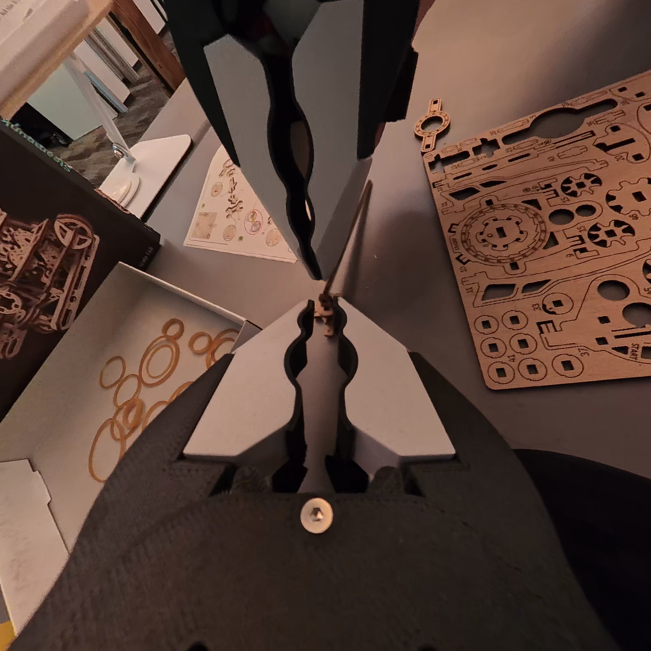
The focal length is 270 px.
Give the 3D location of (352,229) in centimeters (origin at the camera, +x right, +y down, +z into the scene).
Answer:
(1.9, -6.8, 19.5)

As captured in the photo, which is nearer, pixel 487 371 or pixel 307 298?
pixel 487 371

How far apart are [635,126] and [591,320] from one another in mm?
117

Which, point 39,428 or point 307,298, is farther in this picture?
point 39,428

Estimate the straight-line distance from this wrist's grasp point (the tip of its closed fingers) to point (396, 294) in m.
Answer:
0.044

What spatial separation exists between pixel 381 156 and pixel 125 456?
0.783ft

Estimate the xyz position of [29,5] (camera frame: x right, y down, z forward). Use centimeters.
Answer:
(-24.1, -26.0, 22.2)

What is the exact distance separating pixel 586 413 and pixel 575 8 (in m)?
0.283

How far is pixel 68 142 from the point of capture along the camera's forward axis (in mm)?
3516

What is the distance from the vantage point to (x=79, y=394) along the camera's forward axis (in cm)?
23.8

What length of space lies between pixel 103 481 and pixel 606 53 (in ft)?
1.418

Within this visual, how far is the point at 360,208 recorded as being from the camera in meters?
0.200

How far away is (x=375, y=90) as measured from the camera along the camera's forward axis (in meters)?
0.090

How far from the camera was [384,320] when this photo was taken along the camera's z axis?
0.524ft

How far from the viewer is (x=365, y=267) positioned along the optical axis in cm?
17.9

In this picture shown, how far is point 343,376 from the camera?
6.14 inches

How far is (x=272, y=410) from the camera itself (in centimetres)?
7.5

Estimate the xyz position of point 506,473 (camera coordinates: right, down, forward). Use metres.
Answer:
(0.040, 0.033, 0.060)

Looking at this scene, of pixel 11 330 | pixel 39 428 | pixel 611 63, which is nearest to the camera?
pixel 611 63

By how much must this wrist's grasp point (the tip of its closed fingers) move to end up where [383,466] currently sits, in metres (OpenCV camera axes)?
(0.015, 0.048, -0.087)

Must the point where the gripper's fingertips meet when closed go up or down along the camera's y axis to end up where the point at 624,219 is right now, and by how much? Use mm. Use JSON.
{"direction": "up", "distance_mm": 36}

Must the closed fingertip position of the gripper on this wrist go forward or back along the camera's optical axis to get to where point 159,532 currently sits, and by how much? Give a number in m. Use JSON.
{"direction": "back", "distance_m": 0.105}

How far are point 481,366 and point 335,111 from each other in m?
0.123

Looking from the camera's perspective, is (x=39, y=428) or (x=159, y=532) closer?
(x=159, y=532)

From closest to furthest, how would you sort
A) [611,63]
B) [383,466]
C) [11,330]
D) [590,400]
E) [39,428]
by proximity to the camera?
[383,466] → [590,400] → [611,63] → [11,330] → [39,428]

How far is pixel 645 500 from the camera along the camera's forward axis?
87 millimetres

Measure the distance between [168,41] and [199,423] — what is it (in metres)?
4.978
